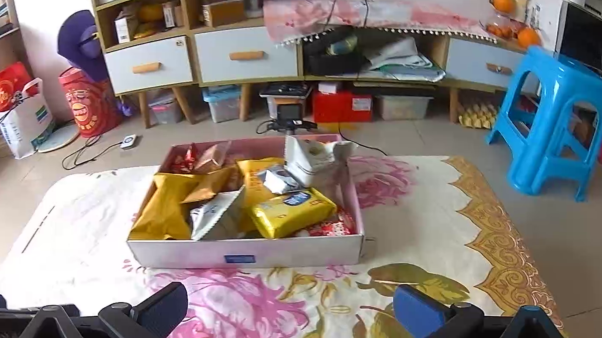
- How far is the blue plastic stool from where the picture was taken?
- 71.1 cm
- Where in the image do you see a yellow biscuit pack, and how far from the camera (in cm)?
- (292, 210), 32.3 cm
- Locate a white bag and estimate the distance from the camera (cm).
- (314, 158), 35.0 cm
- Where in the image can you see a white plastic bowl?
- Can't see any white plastic bowl
